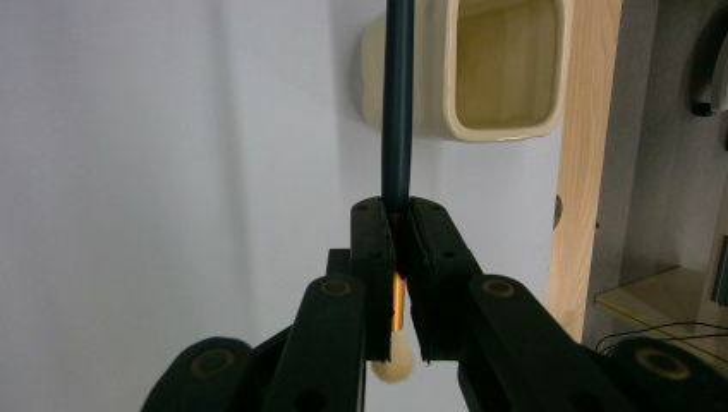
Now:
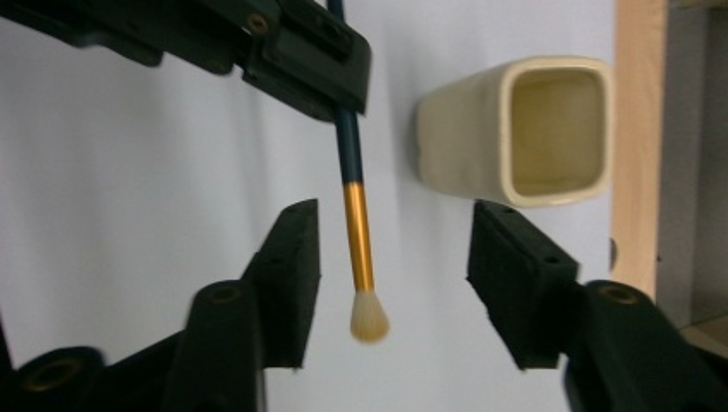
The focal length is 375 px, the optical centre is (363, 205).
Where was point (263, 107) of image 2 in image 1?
[176, 18]
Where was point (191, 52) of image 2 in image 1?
moved
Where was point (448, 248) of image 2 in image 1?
hidden
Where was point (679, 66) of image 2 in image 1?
[631, 39]
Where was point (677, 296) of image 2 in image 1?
[610, 260]
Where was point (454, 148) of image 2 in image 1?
hidden
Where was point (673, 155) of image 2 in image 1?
[619, 127]
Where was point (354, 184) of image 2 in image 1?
moved
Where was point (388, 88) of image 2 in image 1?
[329, 10]
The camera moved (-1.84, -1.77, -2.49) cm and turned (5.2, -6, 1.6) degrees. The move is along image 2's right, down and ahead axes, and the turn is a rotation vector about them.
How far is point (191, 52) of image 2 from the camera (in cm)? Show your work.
In image 1: it moved, so can't triangulate
Estimated depth ≈ 11.9 cm
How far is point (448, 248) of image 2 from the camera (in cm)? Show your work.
In image 1: hidden, so can't triangulate
Estimated depth ≈ 32.0 cm
